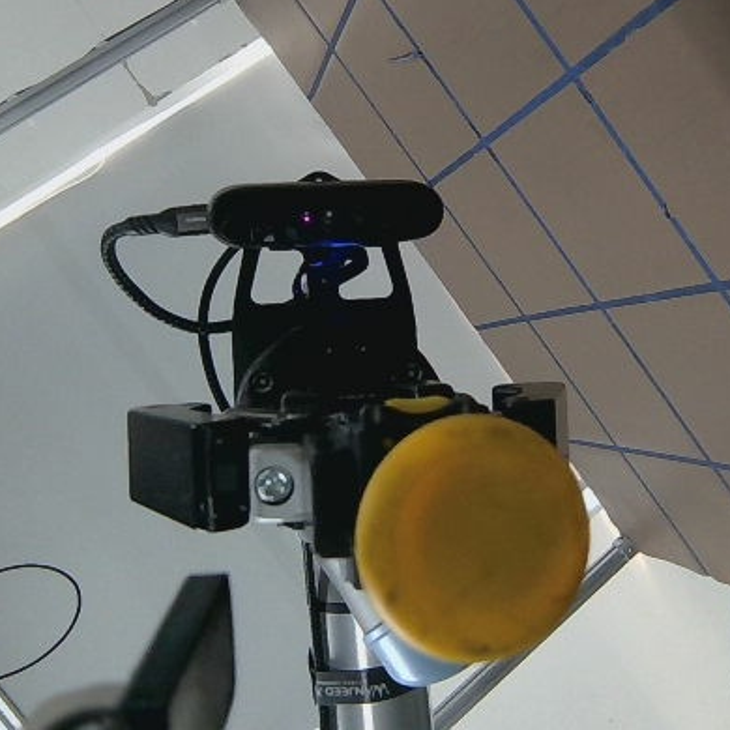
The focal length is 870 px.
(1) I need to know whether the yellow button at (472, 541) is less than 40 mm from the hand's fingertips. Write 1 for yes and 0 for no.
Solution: 1
